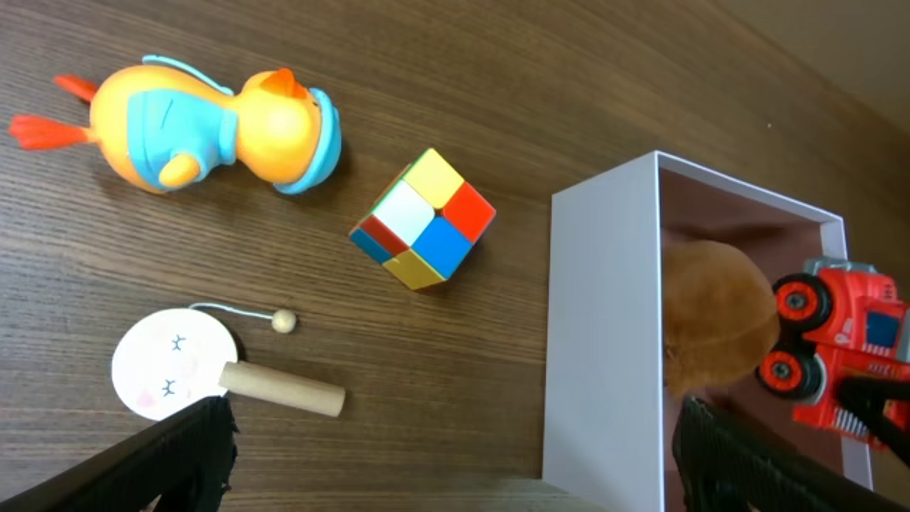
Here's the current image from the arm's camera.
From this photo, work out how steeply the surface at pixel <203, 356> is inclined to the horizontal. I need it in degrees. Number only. 3
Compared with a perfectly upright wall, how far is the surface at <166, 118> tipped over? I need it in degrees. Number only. 81
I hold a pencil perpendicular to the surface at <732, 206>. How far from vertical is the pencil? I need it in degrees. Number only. 84
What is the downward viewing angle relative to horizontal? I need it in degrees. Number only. 62
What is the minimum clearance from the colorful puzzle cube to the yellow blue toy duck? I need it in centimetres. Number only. 2.6
